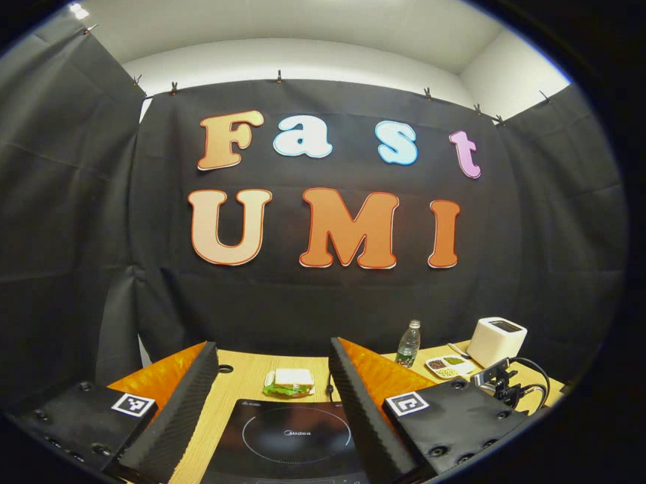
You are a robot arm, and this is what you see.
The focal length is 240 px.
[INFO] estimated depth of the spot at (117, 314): 57.8 cm.
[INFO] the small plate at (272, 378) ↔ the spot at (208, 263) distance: 51.0 cm.
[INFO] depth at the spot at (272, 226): 81.8 cm.
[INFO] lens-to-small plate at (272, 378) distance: 60.0 cm.
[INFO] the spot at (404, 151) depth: 87.7 cm.
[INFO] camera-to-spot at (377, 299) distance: 85.2 cm.
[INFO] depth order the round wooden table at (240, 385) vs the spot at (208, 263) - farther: The spot at (208, 263).
